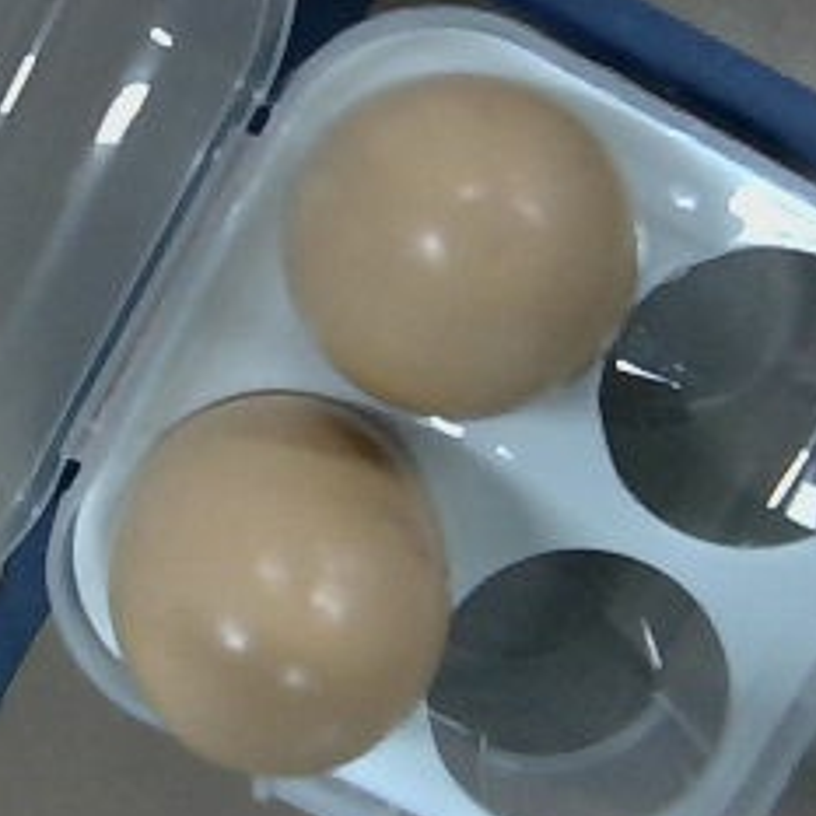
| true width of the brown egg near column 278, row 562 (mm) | 40 |
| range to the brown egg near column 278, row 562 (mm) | 184 |
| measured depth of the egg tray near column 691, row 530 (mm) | 211 |
